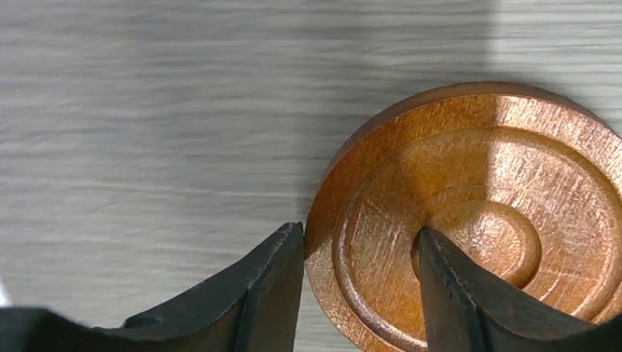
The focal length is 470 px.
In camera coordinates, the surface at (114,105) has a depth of 15 cm.
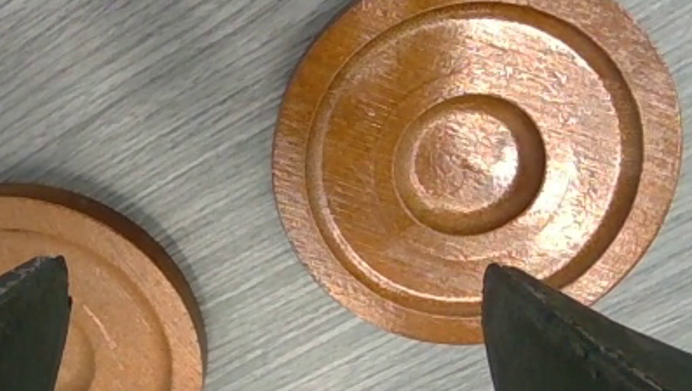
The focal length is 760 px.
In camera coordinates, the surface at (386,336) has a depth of 24 cm.
